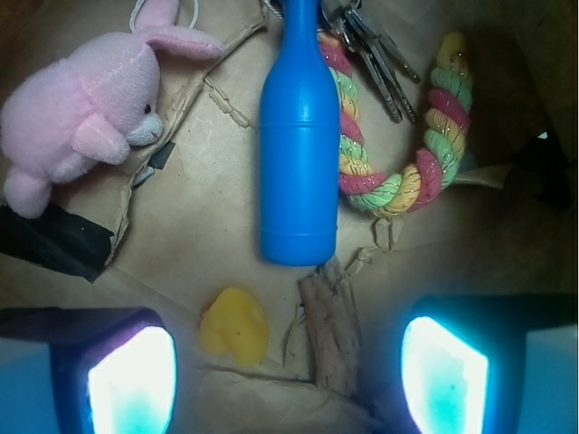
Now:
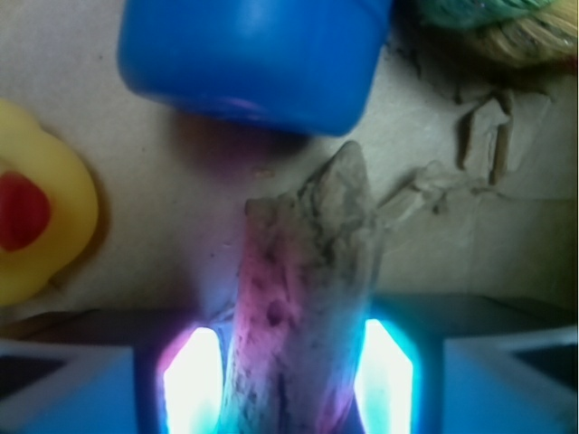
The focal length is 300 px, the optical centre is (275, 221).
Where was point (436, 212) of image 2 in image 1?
[370, 263]
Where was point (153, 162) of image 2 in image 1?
[259, 269]
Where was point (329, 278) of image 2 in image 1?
[334, 299]
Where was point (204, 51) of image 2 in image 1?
[296, 258]
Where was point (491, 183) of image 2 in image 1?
[389, 248]
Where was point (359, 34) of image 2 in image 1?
[329, 240]
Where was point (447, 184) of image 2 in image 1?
[371, 255]
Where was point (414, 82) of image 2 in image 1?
[351, 216]
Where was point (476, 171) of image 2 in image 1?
[382, 244]
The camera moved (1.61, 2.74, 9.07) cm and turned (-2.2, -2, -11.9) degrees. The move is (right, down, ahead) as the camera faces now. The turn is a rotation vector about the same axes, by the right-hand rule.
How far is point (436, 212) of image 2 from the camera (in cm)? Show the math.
In image 1: (370, 263)
Lens distortion: small
Without the rotation = (370, 263) rotated by (2.2, 2, 11.9) degrees = (371, 272)
Shift in x = 371 - 436 = -65 px
Pixels from centre = 371 - 275 = 96 px
Depth = (focal length * move right - pixels from centre * move ahead) / shift = (300 * 1.61 - 96 * 9.07) / (-65) = (483 - 870.72) / (-65) = -387.72 / (-65) = 6.0 cm
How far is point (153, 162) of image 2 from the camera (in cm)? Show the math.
In image 1: (259, 269)
Lens distortion: small
Without the rotation = (259, 269) rotated by (2.2, 2, 11.9) degrees = (261, 254)
Shift in x = 261 - 153 = 108 px
Pixels from centre = 261 - 275 = -14 px
Depth = (focal length * move right - pixels from centre * move ahead) / shift = (300 * 1.61 - (-14) * 9.07) / 108 = (483 - (-126.98)) / 108 = 609.98 / 108 = 5.6 cm
